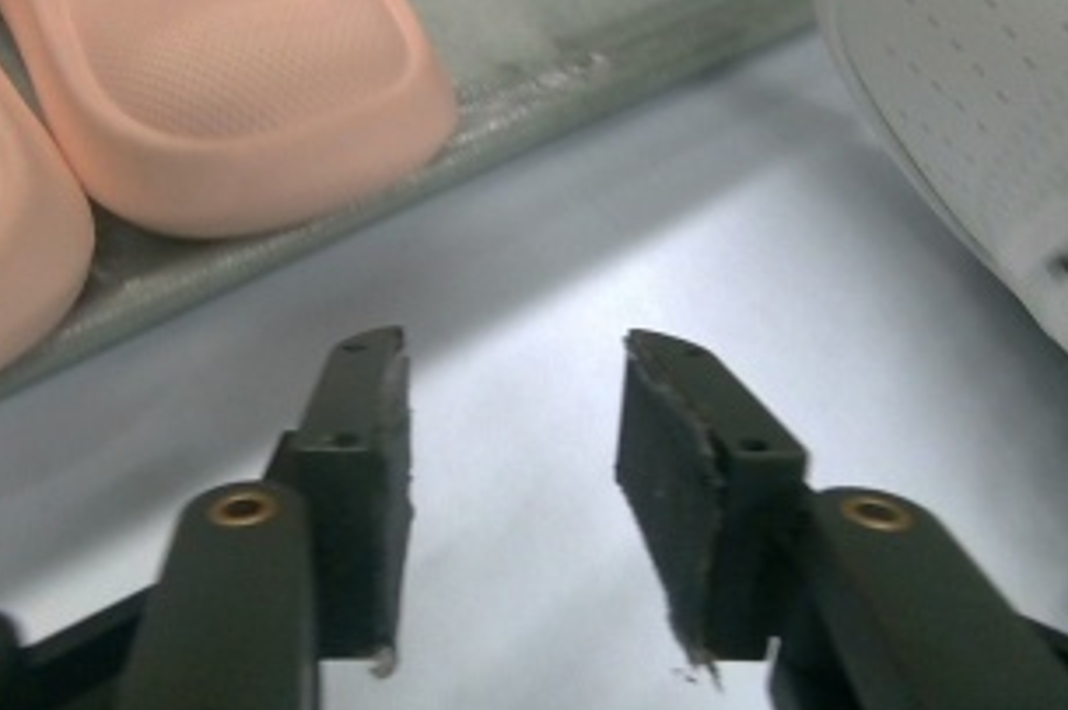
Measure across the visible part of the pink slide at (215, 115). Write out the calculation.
Real size ~ 8.7 cm
Opposite edges: (47, 115), (453, 115)
Size in the image = 453 - 47 = 406 px
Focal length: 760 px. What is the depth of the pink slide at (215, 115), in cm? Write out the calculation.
Depth = focal length * real size / size in the image = 760 * 8.7 / 406 = 16.3 cm
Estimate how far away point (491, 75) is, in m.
0.22
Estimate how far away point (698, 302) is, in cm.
18.1
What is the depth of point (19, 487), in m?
0.14
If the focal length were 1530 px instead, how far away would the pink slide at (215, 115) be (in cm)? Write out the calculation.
Depth = focal length * real size / size in the image = 1530 * 8.7 / 406 = 32.8 cm
